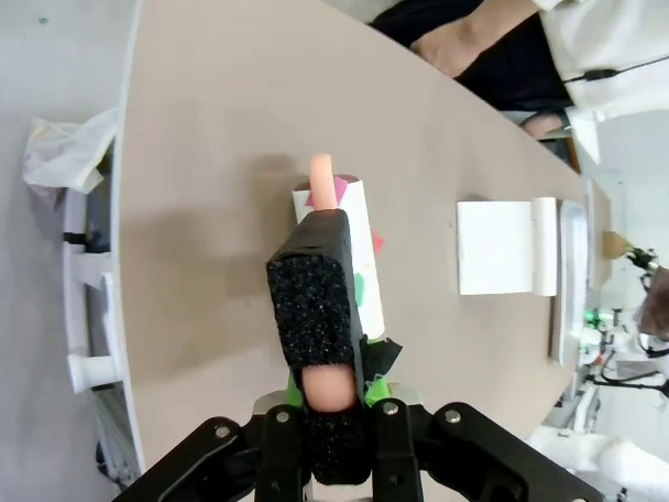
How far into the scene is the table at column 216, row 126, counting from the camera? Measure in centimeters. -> 21.7
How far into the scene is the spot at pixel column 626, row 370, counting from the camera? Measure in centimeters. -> 191.6
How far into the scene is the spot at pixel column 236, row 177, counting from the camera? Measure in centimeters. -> 22.7
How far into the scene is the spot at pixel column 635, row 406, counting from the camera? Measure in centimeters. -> 286.1
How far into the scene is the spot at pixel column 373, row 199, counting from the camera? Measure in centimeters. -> 31.6
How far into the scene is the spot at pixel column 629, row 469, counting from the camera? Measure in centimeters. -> 70.4
